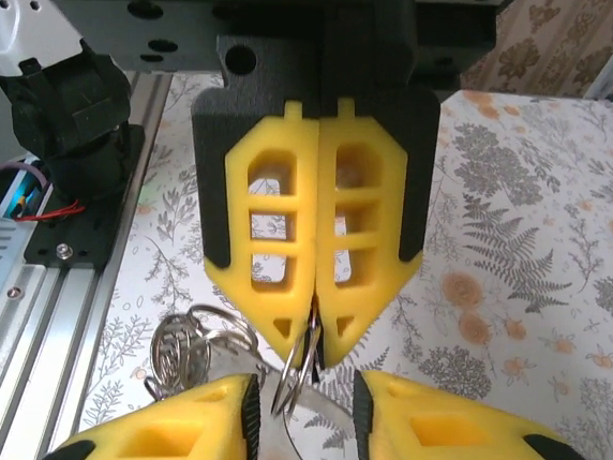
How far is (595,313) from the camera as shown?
1.321 feet

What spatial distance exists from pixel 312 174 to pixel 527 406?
33.9 cm

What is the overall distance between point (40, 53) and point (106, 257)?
17.2cm

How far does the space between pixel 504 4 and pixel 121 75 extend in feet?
1.080

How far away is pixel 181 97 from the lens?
0.551 meters

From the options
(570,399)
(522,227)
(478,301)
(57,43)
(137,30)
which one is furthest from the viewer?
(522,227)

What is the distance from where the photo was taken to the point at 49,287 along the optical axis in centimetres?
35.7

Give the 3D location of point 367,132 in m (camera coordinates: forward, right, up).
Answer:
(0.092, 0.013, 0.021)

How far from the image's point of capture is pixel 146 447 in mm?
68

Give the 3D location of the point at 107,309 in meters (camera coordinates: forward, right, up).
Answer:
(0.351, -0.169, -0.067)

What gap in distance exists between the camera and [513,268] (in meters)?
0.427

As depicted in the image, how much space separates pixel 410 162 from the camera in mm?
95

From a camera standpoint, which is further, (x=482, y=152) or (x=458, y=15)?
(x=482, y=152)

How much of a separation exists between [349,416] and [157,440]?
27.1 cm

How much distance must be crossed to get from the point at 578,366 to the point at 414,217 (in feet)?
1.185

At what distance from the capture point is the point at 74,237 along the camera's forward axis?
0.380 m

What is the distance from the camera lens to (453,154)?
53.6 centimetres

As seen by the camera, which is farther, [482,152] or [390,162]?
[482,152]

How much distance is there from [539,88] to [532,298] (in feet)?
1.636

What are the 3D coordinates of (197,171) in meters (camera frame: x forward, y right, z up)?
(0.090, -0.023, 0.013)

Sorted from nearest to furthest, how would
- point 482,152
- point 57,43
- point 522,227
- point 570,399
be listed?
point 57,43 < point 570,399 < point 522,227 < point 482,152

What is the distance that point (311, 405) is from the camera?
0.318m

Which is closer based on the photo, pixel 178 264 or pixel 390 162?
pixel 390 162
